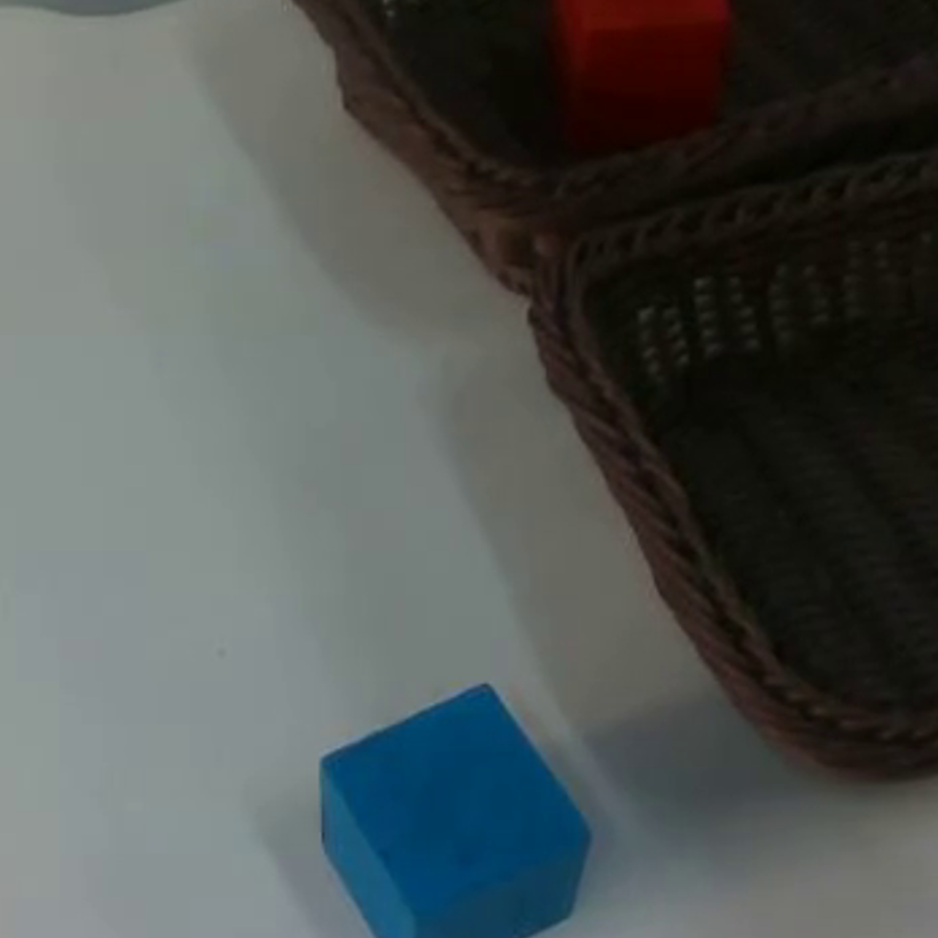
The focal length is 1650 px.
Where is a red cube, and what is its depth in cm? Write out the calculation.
Pixel: (639, 28)
Endpoints: (555, 48), (728, 48)
Size in pixels = 728 - 555 = 173 px
True size ≈ 5.5 cm
Distance from the camera = focal length · true size / size in pixels = 1650 · 5.5 / 173 = 52.5 cm
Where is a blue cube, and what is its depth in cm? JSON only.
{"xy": [450, 833], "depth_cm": 39.9}
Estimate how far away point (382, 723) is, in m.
0.476
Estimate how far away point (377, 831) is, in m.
0.401
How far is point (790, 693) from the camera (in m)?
0.398
